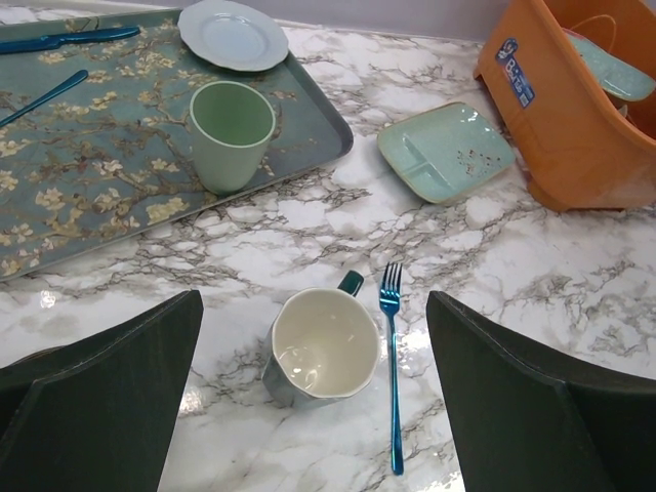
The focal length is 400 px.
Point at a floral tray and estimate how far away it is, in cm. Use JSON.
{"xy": [96, 169], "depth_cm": 41.9}
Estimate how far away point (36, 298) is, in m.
0.352
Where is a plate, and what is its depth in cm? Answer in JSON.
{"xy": [231, 35], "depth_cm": 56.5}
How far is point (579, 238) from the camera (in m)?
0.602
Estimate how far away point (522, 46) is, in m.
0.592
